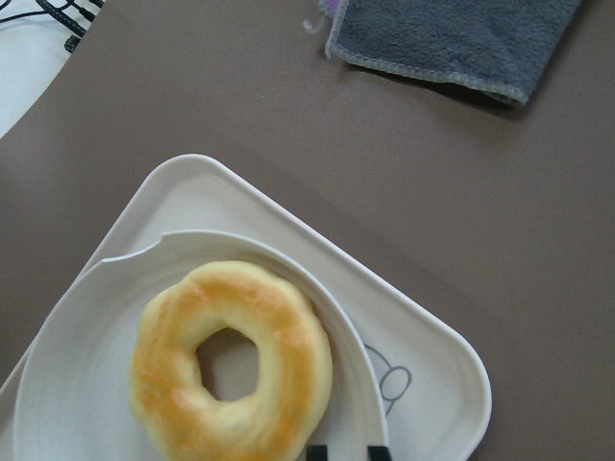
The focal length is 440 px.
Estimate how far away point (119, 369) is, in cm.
24.5
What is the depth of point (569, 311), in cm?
19.9
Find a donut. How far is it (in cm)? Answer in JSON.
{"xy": [267, 424], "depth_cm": 18.5}
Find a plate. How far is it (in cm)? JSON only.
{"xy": [73, 415], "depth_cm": 24.4}
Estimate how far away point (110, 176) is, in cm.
28.4
